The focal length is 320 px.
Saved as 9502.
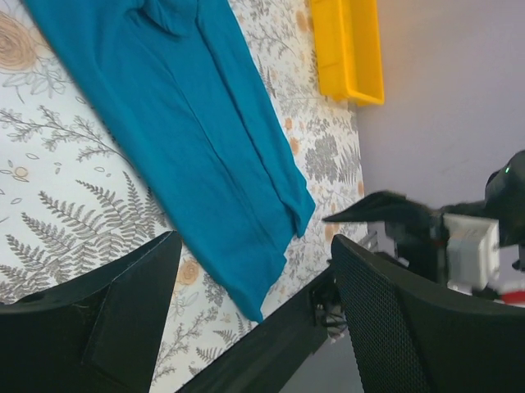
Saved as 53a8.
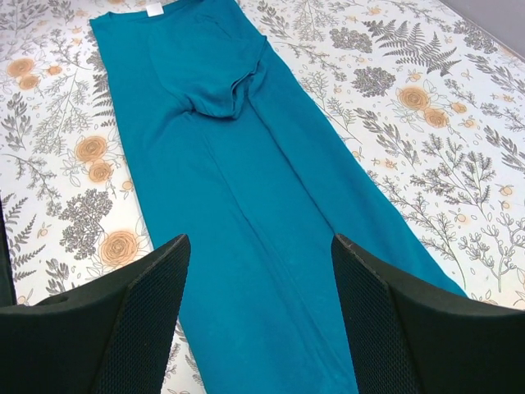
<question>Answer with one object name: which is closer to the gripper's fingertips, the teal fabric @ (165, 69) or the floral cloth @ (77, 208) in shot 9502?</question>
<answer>the floral cloth</answer>
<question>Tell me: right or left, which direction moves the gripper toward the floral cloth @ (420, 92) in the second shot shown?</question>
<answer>right</answer>
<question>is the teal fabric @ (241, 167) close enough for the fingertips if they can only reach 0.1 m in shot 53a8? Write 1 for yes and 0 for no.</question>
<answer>0</answer>
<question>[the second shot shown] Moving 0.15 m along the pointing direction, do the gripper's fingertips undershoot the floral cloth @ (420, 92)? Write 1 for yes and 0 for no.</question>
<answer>1</answer>
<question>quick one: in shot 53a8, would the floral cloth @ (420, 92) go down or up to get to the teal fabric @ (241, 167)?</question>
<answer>down</answer>
